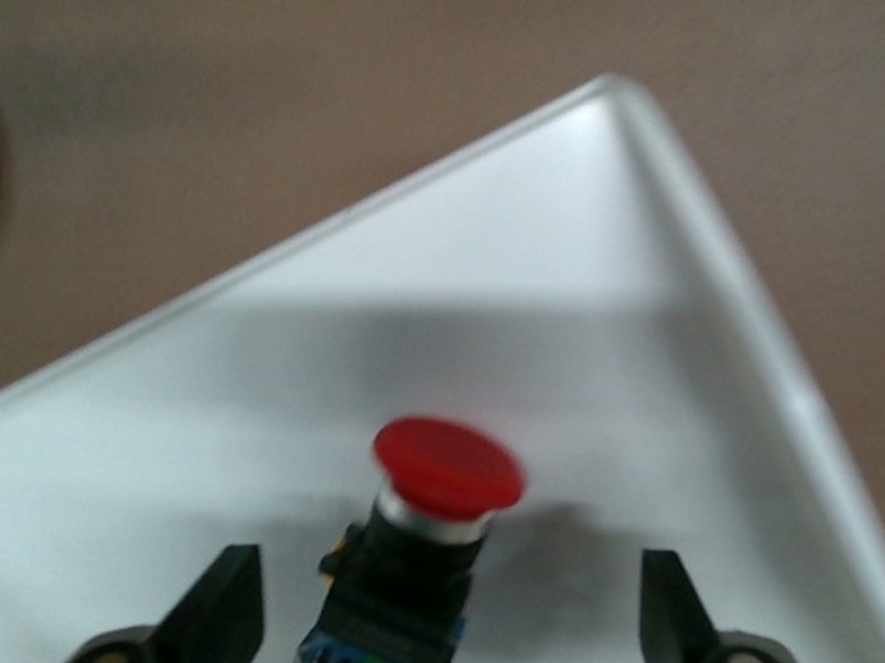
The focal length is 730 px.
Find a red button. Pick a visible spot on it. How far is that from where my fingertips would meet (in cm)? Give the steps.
Where the fingertips would meet: at (458, 575), depth ~ 16.4 cm
Red button: at (457, 476), depth ~ 18.4 cm
Ahead = object depth - fingertip depth = 18.4 - 16.4 = 2.0 cm
Right of the fingertips ~ -0.2 cm
Down from the fingertips ~ -1.8 cm
Distance = sqrt(ahead**2 + right**2 + down**2) = sqrt(2.0**2 + (-0.2)**2 + (-1.8)**2) = 2.7 cm
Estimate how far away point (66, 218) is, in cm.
36.9
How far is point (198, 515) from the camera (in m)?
0.224
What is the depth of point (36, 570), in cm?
23.8
